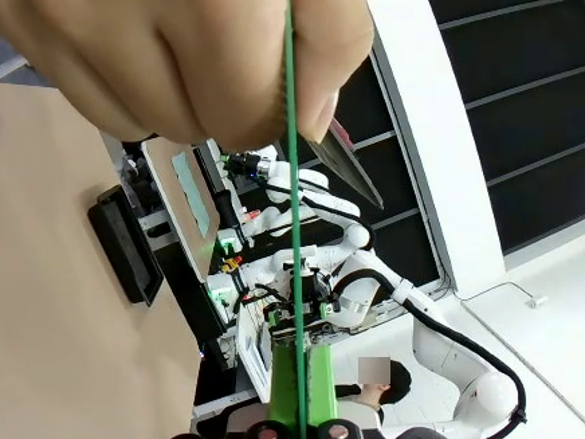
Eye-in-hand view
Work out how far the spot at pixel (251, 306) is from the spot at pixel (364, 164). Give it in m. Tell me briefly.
Roughly 2.68 metres.

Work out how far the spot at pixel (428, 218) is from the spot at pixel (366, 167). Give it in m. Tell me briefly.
Roughly 0.88 metres.

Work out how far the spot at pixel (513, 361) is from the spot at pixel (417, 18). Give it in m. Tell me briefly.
Roughly 3.30 metres.

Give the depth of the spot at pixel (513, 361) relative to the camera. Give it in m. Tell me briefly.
3.74 metres from the camera.

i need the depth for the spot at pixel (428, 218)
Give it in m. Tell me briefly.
Maybe 5.02 metres.

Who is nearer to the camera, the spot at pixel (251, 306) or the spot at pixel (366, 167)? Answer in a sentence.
The spot at pixel (251, 306) is nearer the lens.

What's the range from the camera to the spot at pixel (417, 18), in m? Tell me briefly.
Approximately 4.36 metres.

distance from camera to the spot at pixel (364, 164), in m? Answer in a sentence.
The spot at pixel (364, 164) sits about 4.85 metres away.

